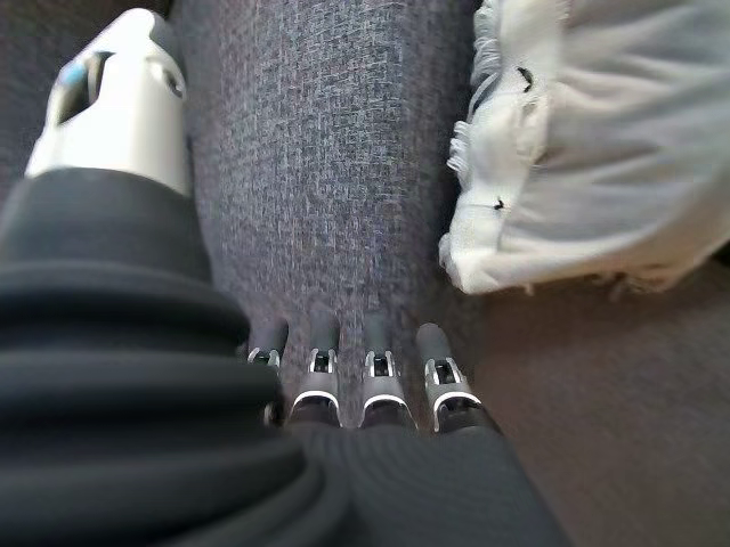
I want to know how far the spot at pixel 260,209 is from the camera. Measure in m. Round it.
0.38 metres
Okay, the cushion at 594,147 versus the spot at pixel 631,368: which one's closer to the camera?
the cushion at 594,147
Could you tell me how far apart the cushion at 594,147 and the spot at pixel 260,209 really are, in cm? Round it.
29 centimetres
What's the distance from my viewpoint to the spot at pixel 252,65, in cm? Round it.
39 centimetres
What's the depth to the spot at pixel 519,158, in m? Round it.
0.23 metres
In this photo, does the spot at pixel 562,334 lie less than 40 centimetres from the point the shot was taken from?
no
